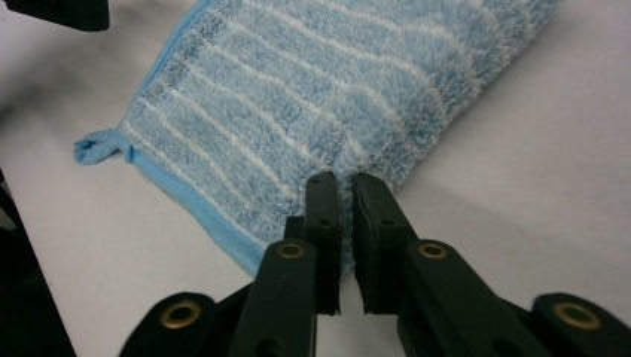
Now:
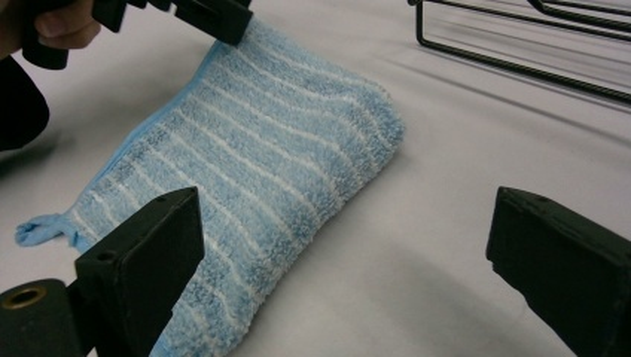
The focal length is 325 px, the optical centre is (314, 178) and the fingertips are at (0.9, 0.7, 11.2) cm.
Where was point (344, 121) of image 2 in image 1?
out of view
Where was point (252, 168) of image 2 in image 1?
[343, 51]
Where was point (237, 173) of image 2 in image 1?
[323, 58]
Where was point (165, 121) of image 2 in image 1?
[219, 6]
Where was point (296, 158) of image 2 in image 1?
[412, 26]
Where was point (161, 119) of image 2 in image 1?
[213, 4]
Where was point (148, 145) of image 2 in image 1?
[201, 38]
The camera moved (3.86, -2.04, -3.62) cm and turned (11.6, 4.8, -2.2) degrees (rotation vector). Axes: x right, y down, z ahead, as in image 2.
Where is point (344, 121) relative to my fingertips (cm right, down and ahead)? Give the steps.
In image 1: out of view, so can't triangulate
Depth by eye ≈ 16.6 cm
Right of the camera = (x − centre x) × depth / focal length = (344 − 314) × 16.6 / 325 = 1.5 cm
Down from the camera = (y − centre y) × depth / focal length = (121 − 178) × 16.6 / 325 = -2.9 cm
Offset = (right, down, depth) − fingertips = (1.5, -2.9, 16.6) − (0.9, 0.7, 11.2) = (0.6, -3.6, 5.4) cm
Between the fingers? no
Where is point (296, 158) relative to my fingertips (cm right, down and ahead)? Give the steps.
In image 1: (412, 26)
Lens distortion: small
With the camera's turn undone = (412, 26) rotated by (-11.6, -4.8, 2.2) degrees = (381, 105)
Shift in x = 381 − 296 = 85 px
Pixels from centre = 381 − 314 = 67 px
Depth = (focal length × move right − pixels from centre × move ahead) / shift = (325 × 3.86 − 67 × (-3.62)) / 85 = (1254.5 − (-242.54)) / 85 = 1497.04 / 85 = 17.6 cm
Right of the camera = (x − centre x) × depth / focal length = (296 − 314) × 17.6 / 325 = -1.0 cm
Down from the camera = (y − centre y) × depth / focal length = (158 − 178) × 17.6 / 325 = -1.1 cm
Offset = (right, down, depth) − fingertips = (-1.0, -1.1, 17.6) − (0.9, 0.7, 11.2) = (-1.9, -1.8, 6.4) cm
Between the fingers? no
